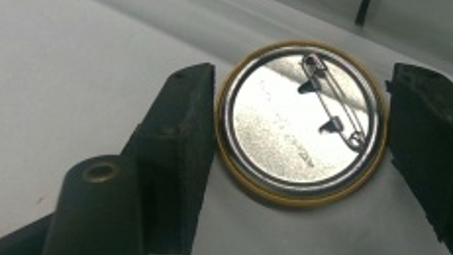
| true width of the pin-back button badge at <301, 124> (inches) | 1.5 |
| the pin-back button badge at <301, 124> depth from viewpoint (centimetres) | 9.6 |
